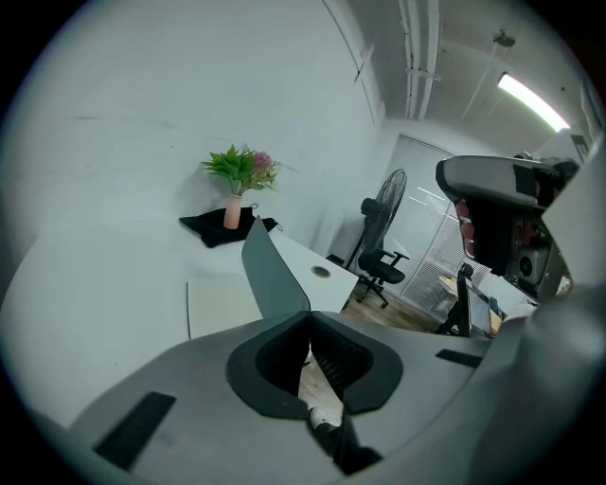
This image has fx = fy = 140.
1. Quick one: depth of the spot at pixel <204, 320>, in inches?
6.8 in
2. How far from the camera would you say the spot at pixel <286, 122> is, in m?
0.583 m
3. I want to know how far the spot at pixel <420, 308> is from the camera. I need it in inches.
72.0 in
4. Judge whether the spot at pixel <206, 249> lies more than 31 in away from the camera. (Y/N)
N
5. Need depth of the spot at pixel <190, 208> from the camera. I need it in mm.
442 mm
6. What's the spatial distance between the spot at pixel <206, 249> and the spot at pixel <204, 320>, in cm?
22.4 cm
